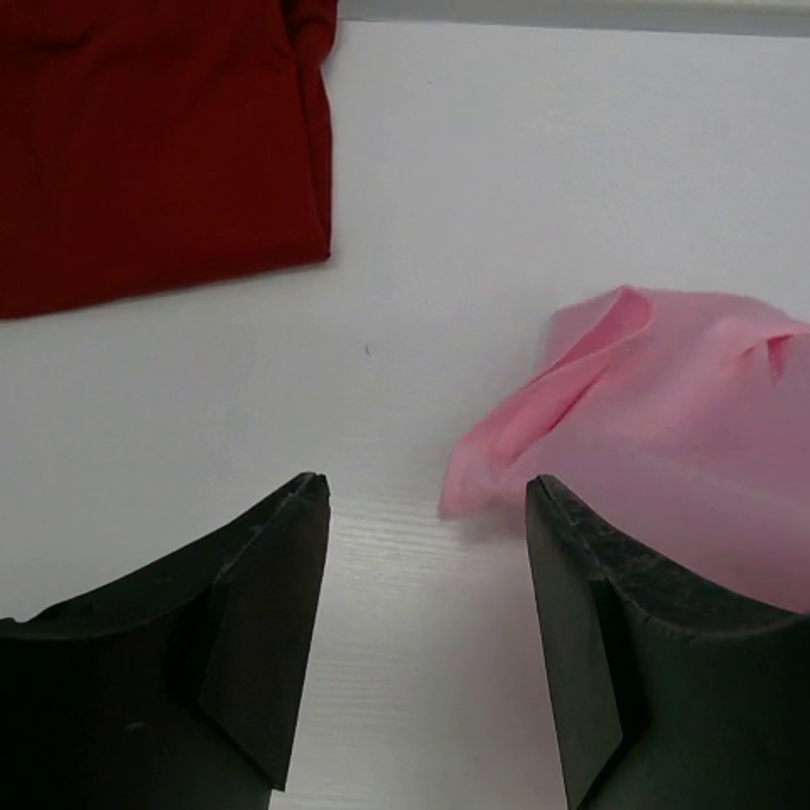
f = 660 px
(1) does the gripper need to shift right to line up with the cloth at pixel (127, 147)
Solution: No
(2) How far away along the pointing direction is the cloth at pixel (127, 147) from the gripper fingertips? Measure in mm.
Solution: 302 millimetres
